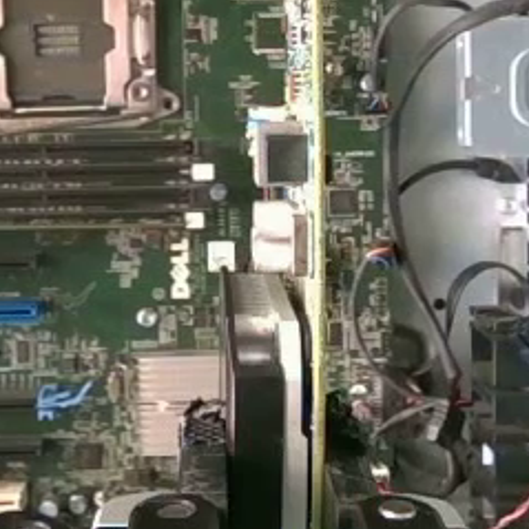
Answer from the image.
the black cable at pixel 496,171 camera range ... 0.39 m
